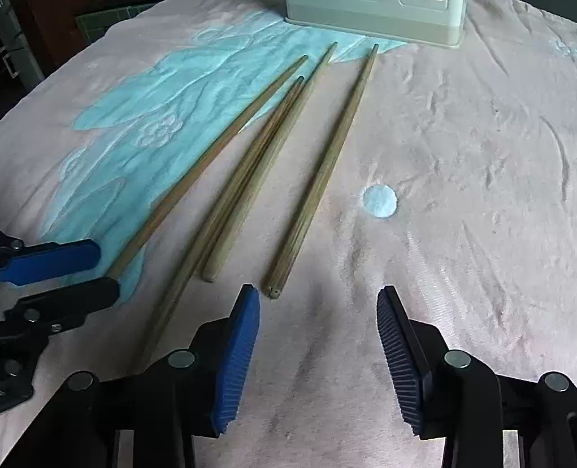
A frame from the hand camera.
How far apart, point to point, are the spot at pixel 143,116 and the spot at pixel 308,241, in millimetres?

about 191 mm

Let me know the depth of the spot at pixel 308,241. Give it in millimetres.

about 171 mm

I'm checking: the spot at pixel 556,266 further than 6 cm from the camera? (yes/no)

yes

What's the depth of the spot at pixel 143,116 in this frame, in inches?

about 10.4 in

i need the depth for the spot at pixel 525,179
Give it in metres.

about 0.169 m

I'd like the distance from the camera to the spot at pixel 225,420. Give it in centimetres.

about 7.5 cm

